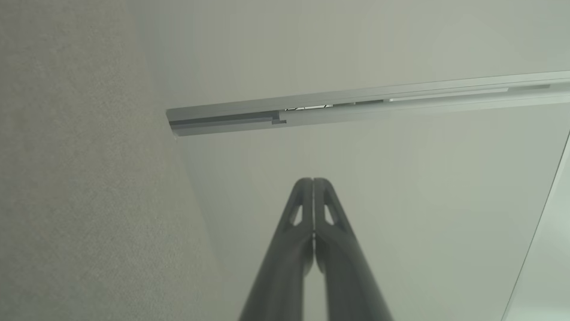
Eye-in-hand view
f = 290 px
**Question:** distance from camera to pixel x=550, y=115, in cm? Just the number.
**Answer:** 65.8

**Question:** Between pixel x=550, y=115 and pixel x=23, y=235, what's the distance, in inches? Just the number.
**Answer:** 37.7

